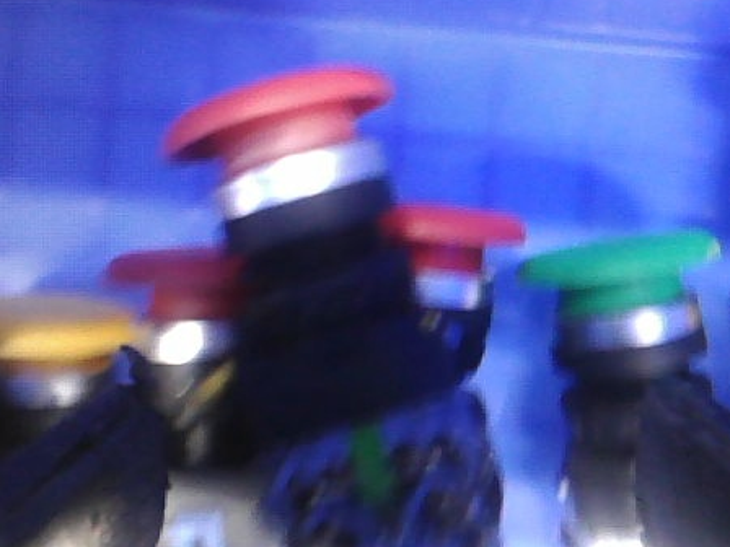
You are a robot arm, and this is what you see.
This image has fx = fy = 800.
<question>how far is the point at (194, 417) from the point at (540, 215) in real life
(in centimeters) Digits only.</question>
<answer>8.1</answer>
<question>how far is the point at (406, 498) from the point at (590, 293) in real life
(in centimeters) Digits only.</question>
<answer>5.3</answer>
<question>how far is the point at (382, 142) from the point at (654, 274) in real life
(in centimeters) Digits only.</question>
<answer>6.4</answer>
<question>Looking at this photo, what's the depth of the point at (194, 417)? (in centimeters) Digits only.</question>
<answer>14.1</answer>
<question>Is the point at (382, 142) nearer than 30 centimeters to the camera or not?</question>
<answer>Yep.</answer>
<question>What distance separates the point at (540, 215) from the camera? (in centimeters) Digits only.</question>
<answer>16.8</answer>
